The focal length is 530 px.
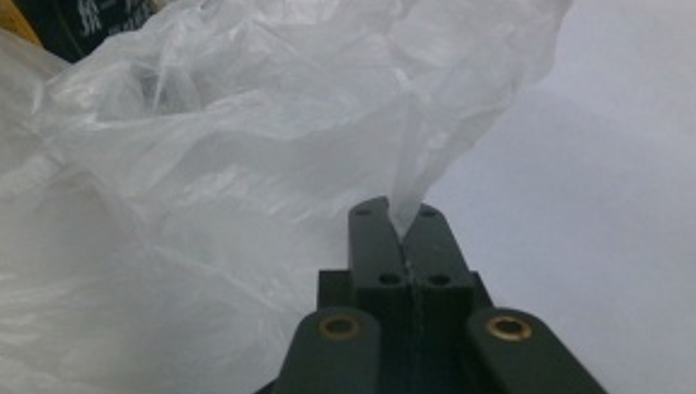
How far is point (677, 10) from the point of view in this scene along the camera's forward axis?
0.908 feet

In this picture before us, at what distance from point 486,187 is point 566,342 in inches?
2.68

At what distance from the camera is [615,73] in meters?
0.251

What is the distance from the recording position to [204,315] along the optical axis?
0.541 ft

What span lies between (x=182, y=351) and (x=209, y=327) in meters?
0.011

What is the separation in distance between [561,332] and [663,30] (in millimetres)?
182

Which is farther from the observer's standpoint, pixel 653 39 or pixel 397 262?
pixel 653 39

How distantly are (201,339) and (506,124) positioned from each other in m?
0.156

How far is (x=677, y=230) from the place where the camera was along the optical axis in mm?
198

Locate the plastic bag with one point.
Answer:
(317, 126)

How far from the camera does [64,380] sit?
16.5cm

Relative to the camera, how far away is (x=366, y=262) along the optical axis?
0.088 meters

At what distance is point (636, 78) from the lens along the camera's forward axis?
0.814 ft

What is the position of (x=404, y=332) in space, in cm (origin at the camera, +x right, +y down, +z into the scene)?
(0.9, 2.1, 8.1)

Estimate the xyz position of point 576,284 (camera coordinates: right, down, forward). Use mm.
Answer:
(82, 31, 187)

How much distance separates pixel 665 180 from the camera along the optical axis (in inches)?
8.37

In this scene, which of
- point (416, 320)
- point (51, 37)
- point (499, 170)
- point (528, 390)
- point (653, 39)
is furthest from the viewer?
point (653, 39)

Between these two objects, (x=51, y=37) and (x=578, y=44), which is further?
(x=578, y=44)
